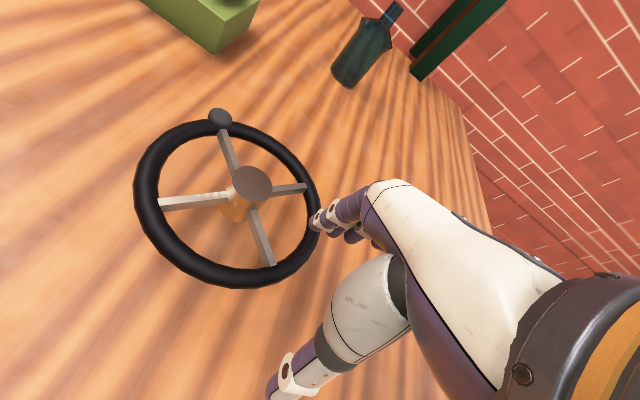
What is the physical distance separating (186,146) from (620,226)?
2.27m

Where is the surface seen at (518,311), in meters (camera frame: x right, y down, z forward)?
(0.046, 0.026, 0.062)

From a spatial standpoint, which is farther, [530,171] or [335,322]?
[530,171]

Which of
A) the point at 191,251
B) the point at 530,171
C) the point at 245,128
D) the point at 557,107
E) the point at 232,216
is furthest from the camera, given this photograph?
the point at 530,171

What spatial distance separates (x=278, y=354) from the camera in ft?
0.89

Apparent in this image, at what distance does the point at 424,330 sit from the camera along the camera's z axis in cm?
7.6

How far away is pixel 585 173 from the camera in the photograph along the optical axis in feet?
4.48

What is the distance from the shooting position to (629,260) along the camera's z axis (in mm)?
1725

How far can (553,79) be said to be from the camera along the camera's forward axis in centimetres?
110.1

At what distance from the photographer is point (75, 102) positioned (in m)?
0.28

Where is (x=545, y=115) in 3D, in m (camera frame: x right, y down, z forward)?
(1.011, -0.379, 1.207)

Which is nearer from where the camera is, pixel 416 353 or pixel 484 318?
pixel 484 318

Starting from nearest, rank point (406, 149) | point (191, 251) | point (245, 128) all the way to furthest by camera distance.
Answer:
point (191, 251)
point (245, 128)
point (406, 149)

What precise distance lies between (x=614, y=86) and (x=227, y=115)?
154.8 centimetres

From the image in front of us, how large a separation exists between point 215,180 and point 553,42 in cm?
134.7

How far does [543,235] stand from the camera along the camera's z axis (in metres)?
1.73

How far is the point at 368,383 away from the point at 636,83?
5.061 feet

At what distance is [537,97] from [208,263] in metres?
1.49

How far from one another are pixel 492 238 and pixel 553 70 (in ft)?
4.69

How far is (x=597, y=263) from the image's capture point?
180.7cm

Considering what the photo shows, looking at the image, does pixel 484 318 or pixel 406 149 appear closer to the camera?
pixel 484 318

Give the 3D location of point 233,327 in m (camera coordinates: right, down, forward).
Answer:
(-0.083, 0.123, 0.260)

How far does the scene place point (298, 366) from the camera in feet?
0.41
